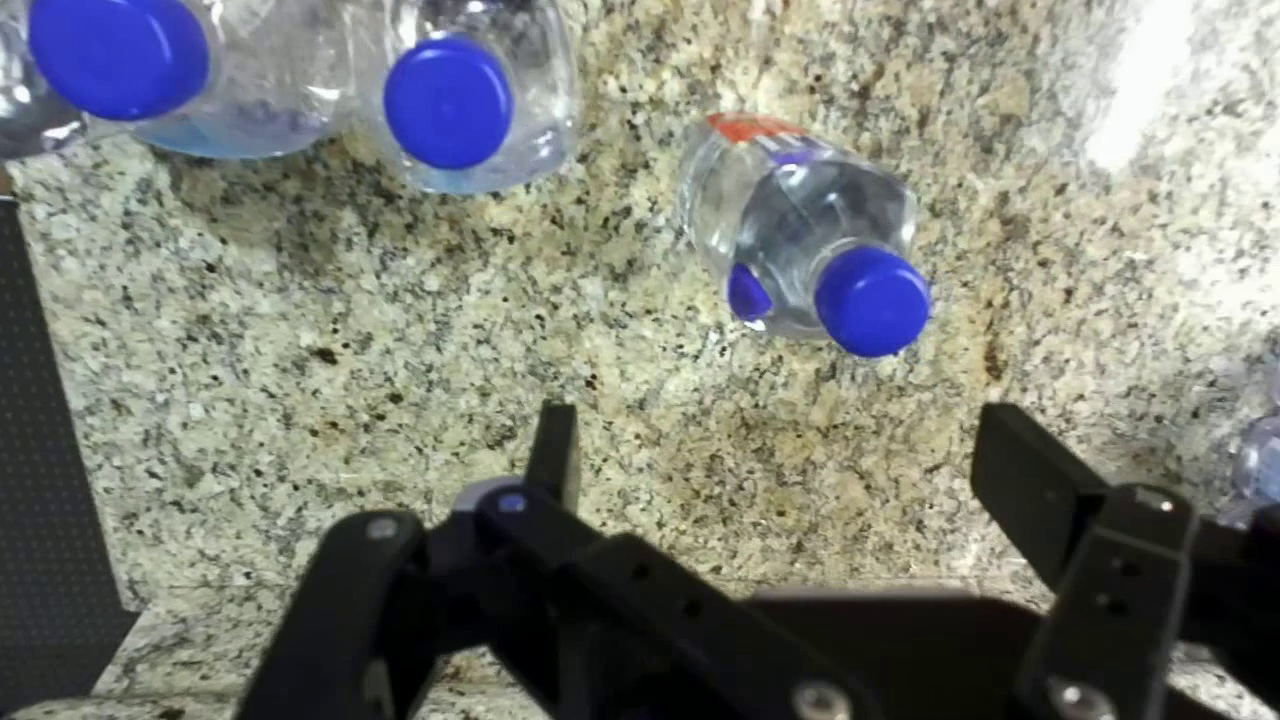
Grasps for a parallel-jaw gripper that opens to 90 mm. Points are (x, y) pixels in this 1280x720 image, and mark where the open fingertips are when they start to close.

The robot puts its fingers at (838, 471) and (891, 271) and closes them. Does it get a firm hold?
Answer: No

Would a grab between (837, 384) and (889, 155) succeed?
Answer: Yes

